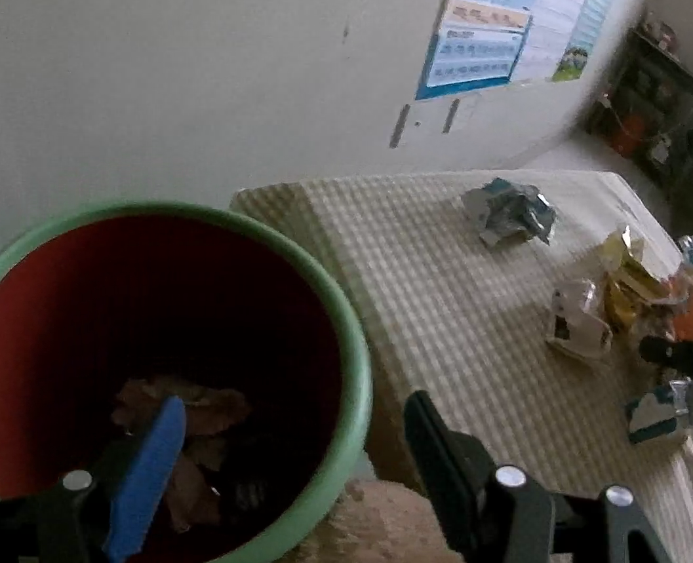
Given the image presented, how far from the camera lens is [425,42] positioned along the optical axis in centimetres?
53.5

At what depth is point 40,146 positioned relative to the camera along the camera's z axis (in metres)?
0.256

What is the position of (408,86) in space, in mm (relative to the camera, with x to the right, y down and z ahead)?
(106, -310, 590)

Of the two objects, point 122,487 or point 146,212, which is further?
point 146,212

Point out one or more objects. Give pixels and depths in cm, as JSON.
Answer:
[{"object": "bin", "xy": [352, 343], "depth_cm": 20.7}]

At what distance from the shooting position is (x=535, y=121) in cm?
120.5

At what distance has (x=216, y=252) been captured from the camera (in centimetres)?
26.8

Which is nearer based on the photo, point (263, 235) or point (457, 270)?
point (263, 235)

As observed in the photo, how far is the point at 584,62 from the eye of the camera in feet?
3.944

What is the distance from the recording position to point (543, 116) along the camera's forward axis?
4.027ft

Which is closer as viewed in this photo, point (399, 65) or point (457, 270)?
point (457, 270)

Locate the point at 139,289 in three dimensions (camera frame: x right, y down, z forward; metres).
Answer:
(-0.159, 0.005, 0.284)

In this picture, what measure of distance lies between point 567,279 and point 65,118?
1.528 feet

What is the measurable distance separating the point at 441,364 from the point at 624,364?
19.5cm

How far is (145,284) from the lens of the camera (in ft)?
0.927

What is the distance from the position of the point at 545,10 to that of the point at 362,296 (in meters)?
0.935

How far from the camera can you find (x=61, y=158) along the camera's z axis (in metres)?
0.280

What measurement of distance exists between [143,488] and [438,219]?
309 mm
